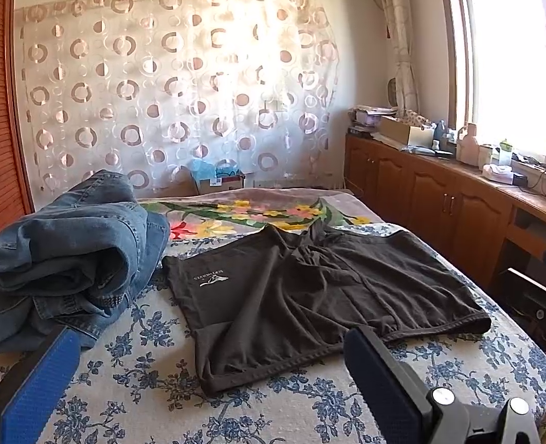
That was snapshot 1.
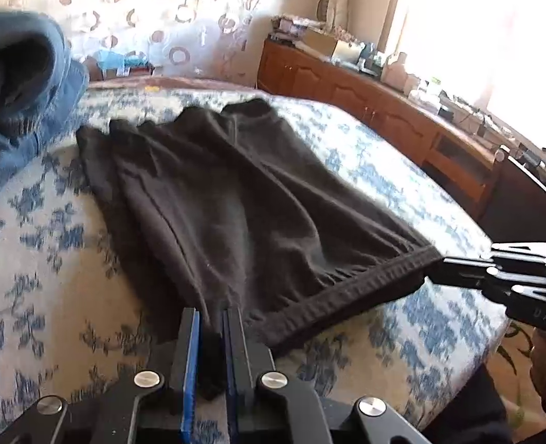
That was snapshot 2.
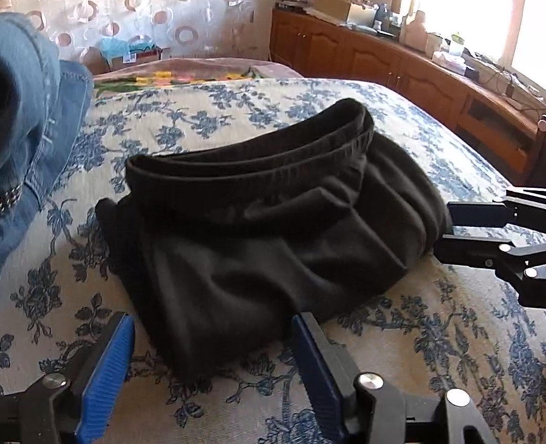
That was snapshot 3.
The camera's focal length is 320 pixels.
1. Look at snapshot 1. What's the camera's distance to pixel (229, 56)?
Around 1.9 m.
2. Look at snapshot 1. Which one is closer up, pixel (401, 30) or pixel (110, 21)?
Pixel (110, 21).
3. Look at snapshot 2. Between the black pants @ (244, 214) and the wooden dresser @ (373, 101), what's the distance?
Around 1.5 m.
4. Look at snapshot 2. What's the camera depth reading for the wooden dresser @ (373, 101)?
Around 1.5 m.
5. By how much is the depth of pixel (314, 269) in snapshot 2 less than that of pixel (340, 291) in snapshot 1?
0.2 m.
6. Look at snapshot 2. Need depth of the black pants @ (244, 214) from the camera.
Around 0.2 m.
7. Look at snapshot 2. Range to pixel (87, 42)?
Around 1.4 m.
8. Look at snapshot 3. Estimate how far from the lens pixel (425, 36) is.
Around 1.3 m.
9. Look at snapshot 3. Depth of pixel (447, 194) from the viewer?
Around 0.3 m.
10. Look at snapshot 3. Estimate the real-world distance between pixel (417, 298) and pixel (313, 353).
Around 0.1 m.
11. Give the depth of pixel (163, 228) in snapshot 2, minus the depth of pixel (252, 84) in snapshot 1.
-1.8 m.
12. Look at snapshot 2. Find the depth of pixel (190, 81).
Around 1.3 m.
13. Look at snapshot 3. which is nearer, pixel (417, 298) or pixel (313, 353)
Pixel (313, 353).
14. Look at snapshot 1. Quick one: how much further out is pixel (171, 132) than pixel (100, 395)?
Around 1.7 m.
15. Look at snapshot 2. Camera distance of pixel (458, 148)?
Around 1.2 m.
